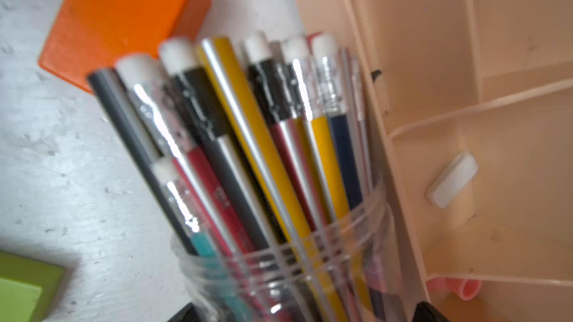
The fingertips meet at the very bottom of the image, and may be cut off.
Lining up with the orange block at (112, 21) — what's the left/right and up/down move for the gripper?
69 mm to the left and 101 mm up.
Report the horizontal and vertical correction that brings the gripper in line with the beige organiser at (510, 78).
79 mm to the right and 84 mm up.
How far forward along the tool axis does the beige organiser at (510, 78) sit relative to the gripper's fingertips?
37 mm.
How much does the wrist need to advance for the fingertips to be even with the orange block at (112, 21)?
30 mm.
